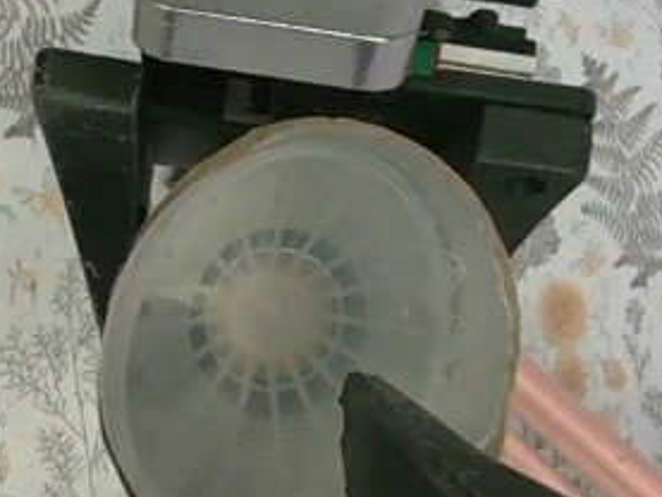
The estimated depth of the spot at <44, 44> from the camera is 51.2 cm.
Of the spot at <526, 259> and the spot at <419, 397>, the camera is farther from the spot at <526, 259>.
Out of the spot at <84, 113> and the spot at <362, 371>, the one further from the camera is the spot at <84, 113>.
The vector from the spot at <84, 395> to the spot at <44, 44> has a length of 17.9 cm.
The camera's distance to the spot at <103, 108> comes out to 19.5 cm.
